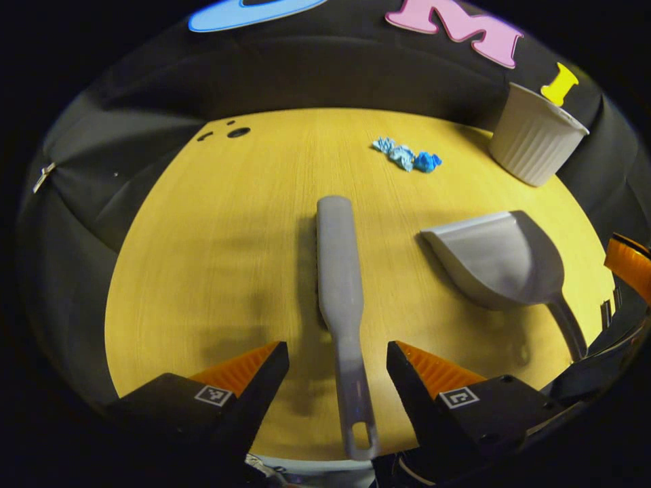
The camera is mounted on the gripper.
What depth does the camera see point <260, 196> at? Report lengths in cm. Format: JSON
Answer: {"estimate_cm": 28.8}
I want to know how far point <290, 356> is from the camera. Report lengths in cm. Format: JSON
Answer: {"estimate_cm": 17.6}
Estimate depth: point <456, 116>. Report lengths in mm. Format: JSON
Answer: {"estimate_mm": 442}
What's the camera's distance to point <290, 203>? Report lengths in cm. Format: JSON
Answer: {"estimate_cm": 28.0}
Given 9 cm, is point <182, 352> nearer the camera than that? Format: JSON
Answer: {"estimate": false}
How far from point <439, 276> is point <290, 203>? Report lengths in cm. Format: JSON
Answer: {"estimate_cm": 21.3}
